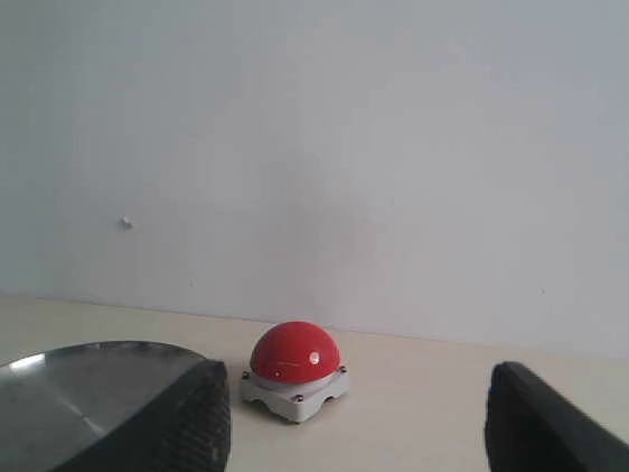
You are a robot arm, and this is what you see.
Query: left or right of the jaws: the red button near (x=294, y=351)
Result: Left
Query: Advance the TCP 0.48 m along its approach direction: would it remain short of the red button near (x=294, y=351)?
Result: Nope
